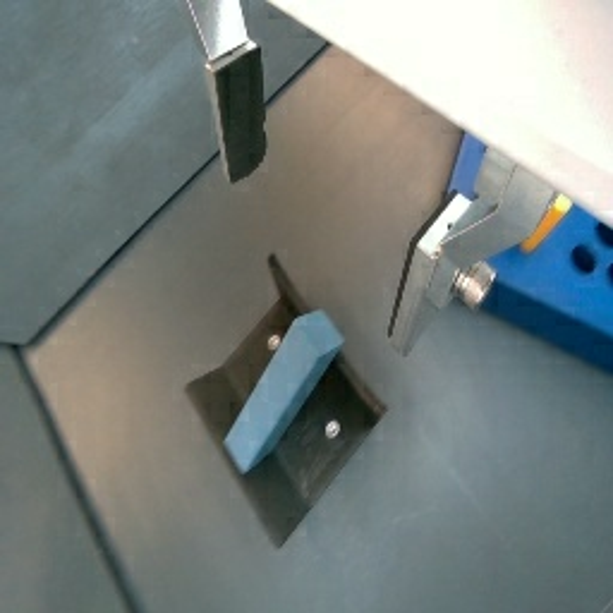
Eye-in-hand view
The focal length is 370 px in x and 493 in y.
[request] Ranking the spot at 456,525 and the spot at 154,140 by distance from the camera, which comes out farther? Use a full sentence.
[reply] Comparing the spot at 456,525 with the spot at 154,140, the object at greater depth is the spot at 154,140.
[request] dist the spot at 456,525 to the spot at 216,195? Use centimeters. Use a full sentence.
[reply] A string stretched from the spot at 456,525 to the spot at 216,195 would measure 31.6 centimetres.
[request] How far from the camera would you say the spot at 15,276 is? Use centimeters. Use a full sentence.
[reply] The spot at 15,276 sits 34.7 centimetres from the camera.
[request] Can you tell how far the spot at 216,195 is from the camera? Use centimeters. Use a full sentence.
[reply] The distance from the camera to the spot at 216,195 is 38.6 centimetres.
